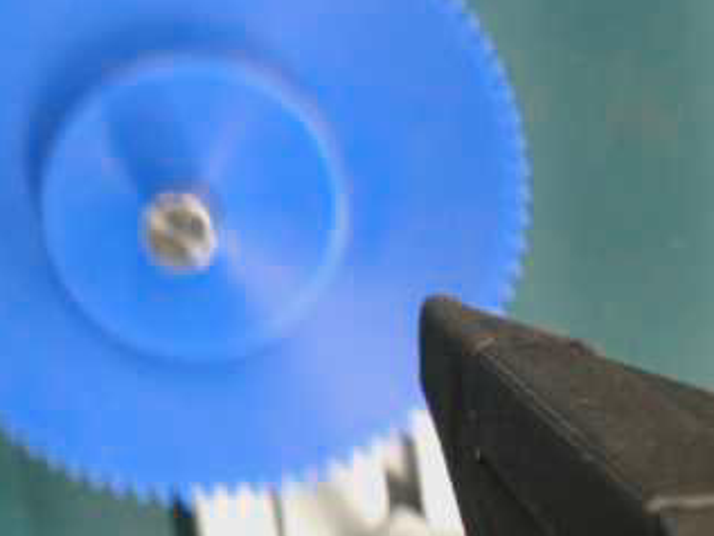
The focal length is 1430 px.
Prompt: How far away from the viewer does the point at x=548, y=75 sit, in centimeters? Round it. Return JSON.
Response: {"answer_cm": 31}

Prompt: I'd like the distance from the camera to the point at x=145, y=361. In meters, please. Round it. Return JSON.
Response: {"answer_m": 0.26}

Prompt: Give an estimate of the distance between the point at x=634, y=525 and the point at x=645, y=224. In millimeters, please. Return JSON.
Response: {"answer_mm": 225}

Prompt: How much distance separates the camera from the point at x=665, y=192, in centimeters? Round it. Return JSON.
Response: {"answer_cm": 32}

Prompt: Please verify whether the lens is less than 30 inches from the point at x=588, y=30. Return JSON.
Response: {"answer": true}

